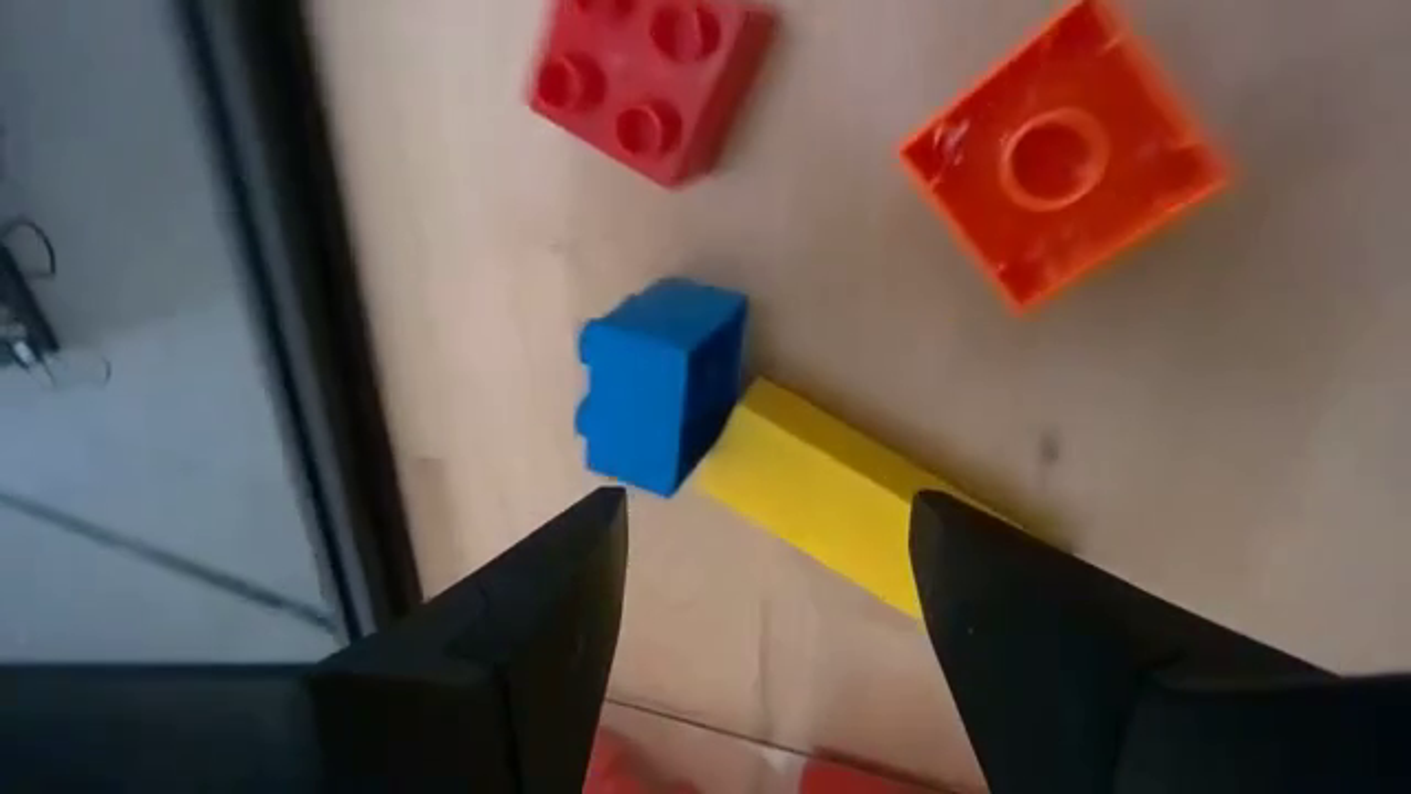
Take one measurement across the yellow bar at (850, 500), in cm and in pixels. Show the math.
Actual size ≈ 2.7 cm
Opposite edges: (815, 559), (883, 446)
Size in pixels = √((883 - 815)² + (559 - 446)²) = 132 px
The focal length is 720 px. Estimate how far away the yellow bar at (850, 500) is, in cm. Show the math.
Depth = focal length × actual size / size in pixels = 720 × 2.7 / 132 = 14.7 cm
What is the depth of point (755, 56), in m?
0.12
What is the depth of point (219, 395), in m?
0.22
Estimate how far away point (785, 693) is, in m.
0.19
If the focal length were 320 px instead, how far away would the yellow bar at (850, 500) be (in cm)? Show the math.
Depth = focal length × actual size / size in pixels = 320 × 2.7 / 132 = 6.5 cm
